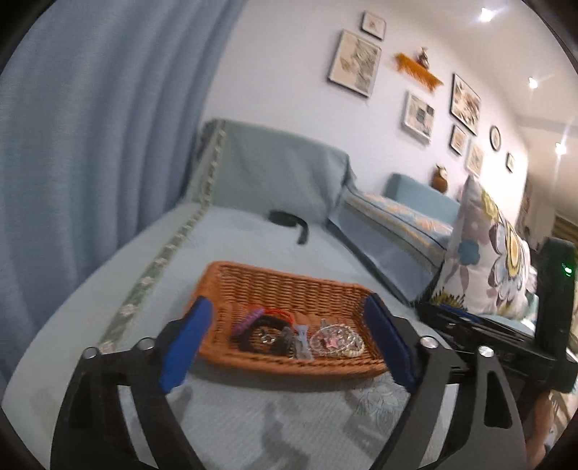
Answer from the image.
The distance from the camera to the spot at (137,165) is 51.0 cm.
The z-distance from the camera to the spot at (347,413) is 19.6 cm.
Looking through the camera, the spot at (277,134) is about 106.1 cm away.
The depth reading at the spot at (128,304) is 26.6 cm.
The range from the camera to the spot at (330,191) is 115.1 cm.
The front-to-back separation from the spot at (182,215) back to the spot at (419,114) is 46.5 cm.
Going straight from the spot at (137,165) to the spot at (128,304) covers 44.5 cm.
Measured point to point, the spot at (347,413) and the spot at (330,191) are 107.0 cm apart.
